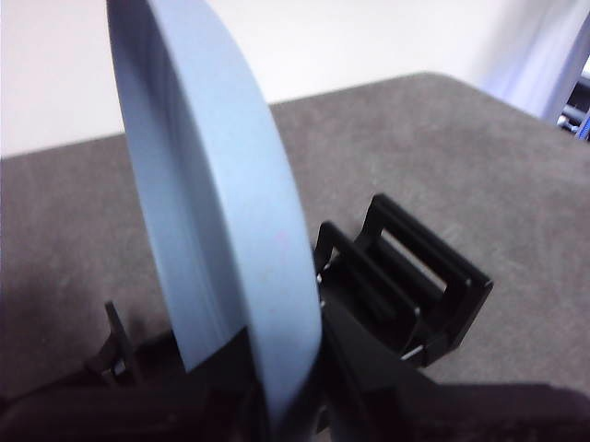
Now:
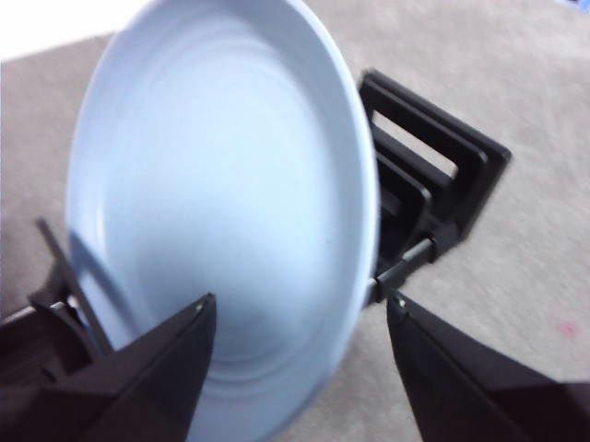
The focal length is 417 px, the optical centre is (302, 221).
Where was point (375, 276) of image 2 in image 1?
hidden
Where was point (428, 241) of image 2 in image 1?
[421, 348]
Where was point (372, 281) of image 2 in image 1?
hidden
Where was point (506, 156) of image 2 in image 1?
[488, 285]
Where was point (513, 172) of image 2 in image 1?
[503, 289]
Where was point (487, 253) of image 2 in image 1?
[474, 362]
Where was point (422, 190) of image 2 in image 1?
[414, 307]
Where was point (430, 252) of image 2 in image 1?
[423, 358]
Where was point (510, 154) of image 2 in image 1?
[492, 283]
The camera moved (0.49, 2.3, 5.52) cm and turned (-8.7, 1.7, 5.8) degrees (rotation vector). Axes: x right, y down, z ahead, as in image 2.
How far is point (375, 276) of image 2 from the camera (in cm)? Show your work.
In image 1: hidden, so can't triangulate
Depth by eye ≈ 24.6 cm
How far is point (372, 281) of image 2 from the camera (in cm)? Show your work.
In image 1: hidden, so can't triangulate
Depth by eye ≈ 24.6 cm
